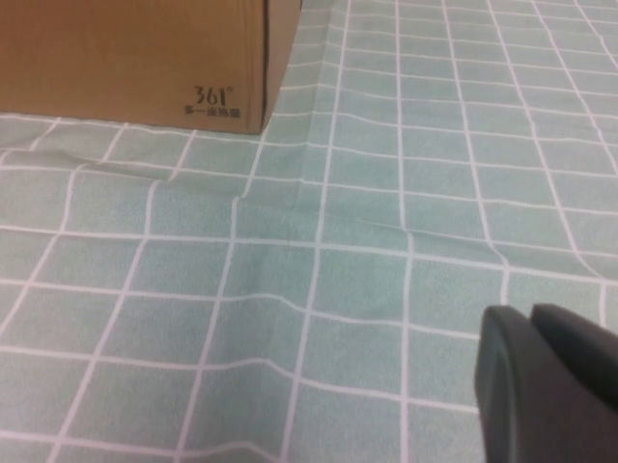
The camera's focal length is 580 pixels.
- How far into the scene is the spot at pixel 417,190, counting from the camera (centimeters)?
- About 36.4 centimeters.
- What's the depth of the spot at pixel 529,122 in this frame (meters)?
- The depth is 0.433 meters.
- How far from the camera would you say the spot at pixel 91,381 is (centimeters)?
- Estimated at 25.2 centimeters.
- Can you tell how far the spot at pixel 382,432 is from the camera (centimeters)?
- Roughly 24.2 centimeters.
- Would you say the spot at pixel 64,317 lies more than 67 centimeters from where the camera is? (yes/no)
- no
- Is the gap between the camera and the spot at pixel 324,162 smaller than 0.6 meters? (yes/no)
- yes
